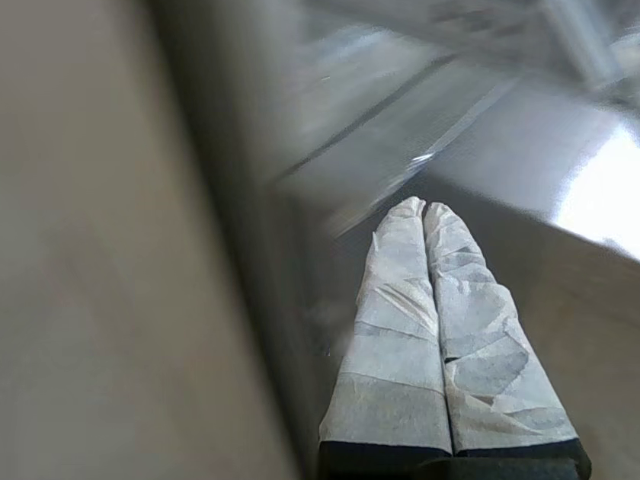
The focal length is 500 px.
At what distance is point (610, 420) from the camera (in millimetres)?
964

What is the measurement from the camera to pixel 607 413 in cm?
97.1

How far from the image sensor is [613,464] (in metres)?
0.911

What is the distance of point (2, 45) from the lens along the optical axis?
0.652 feet
